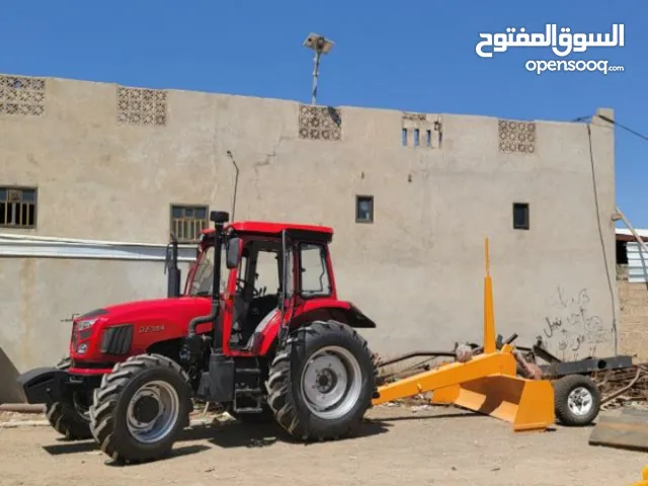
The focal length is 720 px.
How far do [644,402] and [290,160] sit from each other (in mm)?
7310

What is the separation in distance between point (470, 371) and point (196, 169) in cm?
618

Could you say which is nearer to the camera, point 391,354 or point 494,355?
point 494,355

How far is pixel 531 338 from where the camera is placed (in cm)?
1439

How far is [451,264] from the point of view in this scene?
1420cm

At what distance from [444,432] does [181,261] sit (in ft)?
18.8

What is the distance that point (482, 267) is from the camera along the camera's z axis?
1427 centimetres

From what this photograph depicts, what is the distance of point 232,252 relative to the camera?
7609mm

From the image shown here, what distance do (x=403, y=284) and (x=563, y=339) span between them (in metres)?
3.55

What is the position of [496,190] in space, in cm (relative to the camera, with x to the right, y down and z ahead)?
(348, -105, 1456)

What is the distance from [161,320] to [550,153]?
1002cm

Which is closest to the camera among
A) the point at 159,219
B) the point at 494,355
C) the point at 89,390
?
the point at 89,390

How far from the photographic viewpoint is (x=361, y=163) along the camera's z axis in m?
13.9

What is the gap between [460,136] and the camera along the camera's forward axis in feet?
47.4

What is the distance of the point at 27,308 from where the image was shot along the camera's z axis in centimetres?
1184

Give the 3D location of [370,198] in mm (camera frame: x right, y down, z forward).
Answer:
(886, -847, 13891)

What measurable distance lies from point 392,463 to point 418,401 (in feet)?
14.1

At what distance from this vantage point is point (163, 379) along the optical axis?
716cm

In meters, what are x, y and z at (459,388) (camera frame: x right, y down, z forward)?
(2.02, 2.17, 10.77)

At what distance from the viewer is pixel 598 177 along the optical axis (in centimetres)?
1521

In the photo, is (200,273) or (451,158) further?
(451,158)

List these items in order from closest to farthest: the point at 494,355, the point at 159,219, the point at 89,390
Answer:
the point at 89,390
the point at 494,355
the point at 159,219

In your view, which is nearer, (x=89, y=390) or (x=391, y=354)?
(x=89, y=390)
